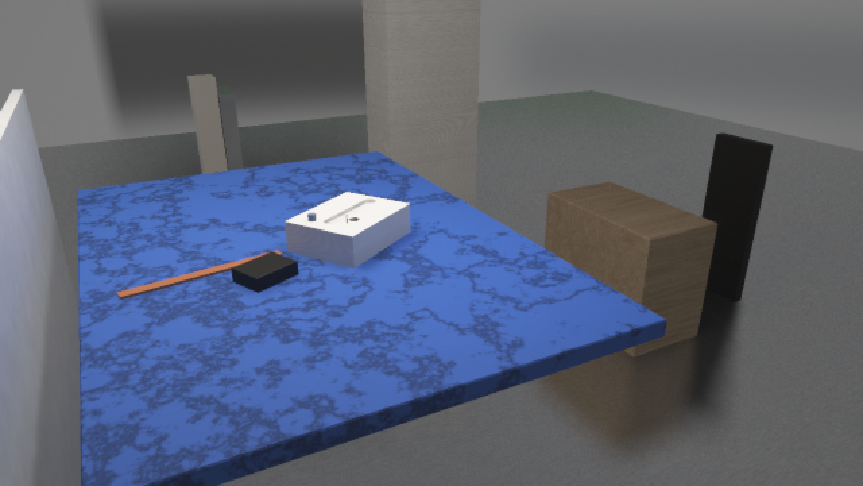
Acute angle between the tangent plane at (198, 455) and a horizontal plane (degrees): 0
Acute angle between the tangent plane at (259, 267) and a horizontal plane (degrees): 1
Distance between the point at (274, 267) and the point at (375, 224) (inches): 7.6
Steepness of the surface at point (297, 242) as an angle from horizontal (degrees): 90
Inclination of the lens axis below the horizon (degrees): 23
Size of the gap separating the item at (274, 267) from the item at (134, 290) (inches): 0.9
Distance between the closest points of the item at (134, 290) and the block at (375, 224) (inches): 0.6
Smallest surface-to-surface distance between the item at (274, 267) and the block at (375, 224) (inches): 2.2
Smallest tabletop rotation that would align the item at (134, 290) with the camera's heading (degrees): 53
